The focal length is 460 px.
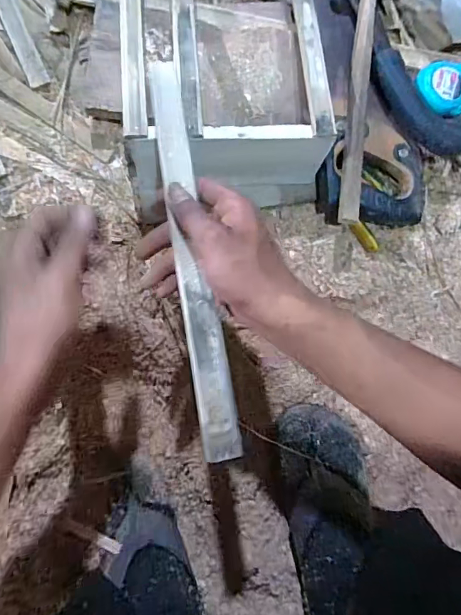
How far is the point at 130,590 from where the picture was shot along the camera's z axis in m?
0.480

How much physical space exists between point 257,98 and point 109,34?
0.167m

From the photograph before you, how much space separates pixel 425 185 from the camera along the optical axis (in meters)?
0.539

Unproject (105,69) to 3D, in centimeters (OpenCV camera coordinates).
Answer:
(-12.9, -24.6, 44.5)

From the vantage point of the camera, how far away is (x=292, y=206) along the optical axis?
51.4 cm

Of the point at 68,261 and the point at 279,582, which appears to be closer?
the point at 68,261

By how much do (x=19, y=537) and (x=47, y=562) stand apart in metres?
0.038

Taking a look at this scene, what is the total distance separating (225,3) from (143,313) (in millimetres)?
373

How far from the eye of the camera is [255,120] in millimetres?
466

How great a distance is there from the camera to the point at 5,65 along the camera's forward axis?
1.587 ft

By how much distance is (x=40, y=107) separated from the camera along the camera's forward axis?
48.4 cm

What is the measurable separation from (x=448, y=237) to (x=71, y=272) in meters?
0.446

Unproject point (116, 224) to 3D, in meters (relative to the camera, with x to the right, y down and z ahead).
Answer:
(-0.124, -0.091, 0.485)

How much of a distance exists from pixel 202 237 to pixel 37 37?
0.360 meters

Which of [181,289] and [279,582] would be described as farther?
[279,582]

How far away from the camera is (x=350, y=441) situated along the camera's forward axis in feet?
1.807

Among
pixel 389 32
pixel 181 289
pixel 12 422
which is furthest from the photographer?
pixel 389 32

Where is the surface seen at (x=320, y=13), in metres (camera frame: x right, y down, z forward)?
(0.104, -0.341, 0.501)

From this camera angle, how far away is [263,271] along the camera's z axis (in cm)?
31.8

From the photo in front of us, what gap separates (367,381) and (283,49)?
14.01 inches

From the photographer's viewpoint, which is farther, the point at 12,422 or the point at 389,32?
the point at 389,32

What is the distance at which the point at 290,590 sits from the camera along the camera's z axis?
55.5 centimetres

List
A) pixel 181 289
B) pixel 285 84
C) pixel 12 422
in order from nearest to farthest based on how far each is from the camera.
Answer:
pixel 12 422 < pixel 181 289 < pixel 285 84
